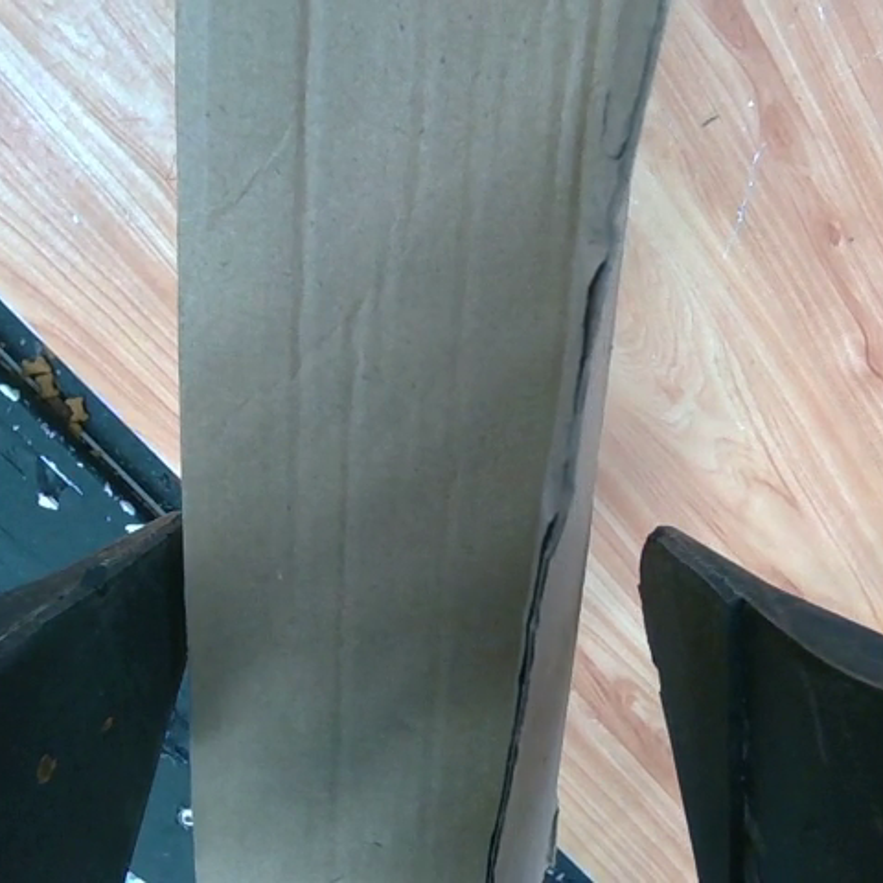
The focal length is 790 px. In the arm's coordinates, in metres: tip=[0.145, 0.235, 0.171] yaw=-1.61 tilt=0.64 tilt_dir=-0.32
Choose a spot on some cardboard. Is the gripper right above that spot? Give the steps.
Cardboard: pixel (407, 129)
Where the gripper would land: (418, 532)
Error right in the image ≈ -0.005 m
Error up in the image ≈ 0.069 m
Image right, in the arm's axes = (cos(yaw), sin(yaw)) = (cos(-1.61), sin(-1.61)) = (-0.039, -0.999)
Image up, in the arm's axes = (-sin(yaw), cos(yaw)) = (0.999, -0.039)
Move = error right × image right + error up × image up = -0.005 × (-0.039, -0.999) + 0.069 × (0.999, -0.039) = (0.069, 0.002) m
Goal = tip + move = (0.145, 0.235) + (0.069, 0.002) = (0.214, 0.237) m
Length of the move = √(0.069² + 0.002²) = 0.069 m
Lined up (within 0.02 m)? 0.069 ≥ 0.02, so no
